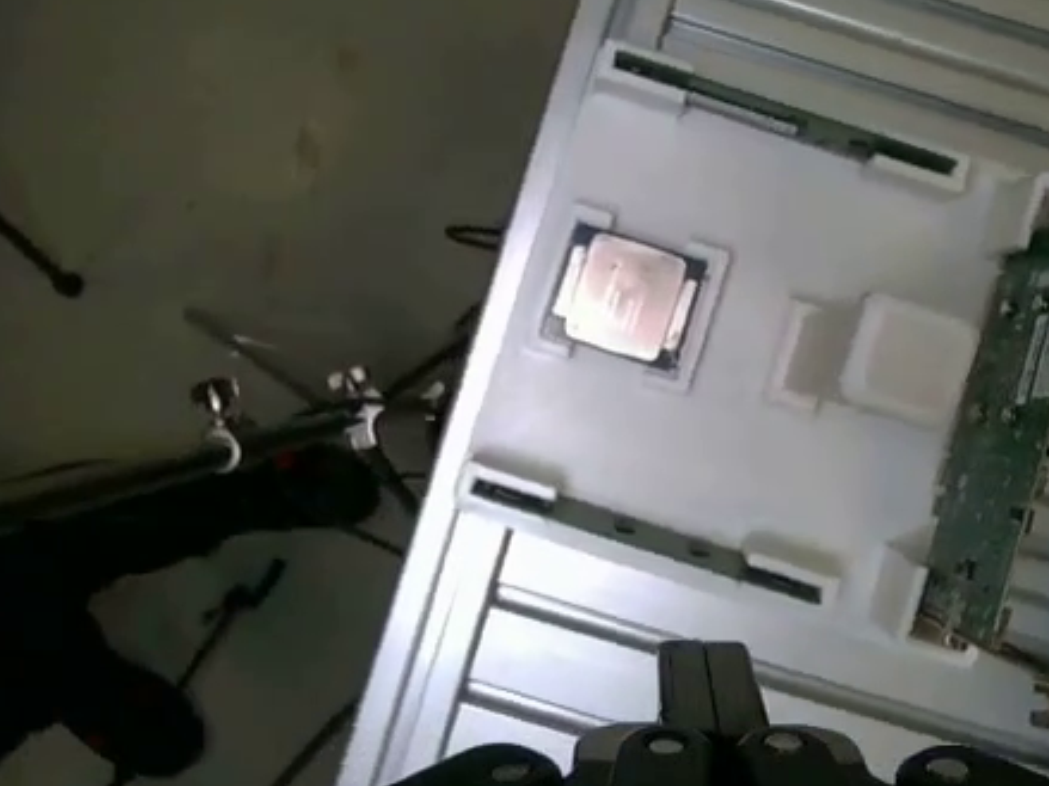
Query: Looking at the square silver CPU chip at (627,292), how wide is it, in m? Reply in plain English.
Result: To fit around the square silver CPU chip at (627,292), the fingers should spread 0.051 metres.
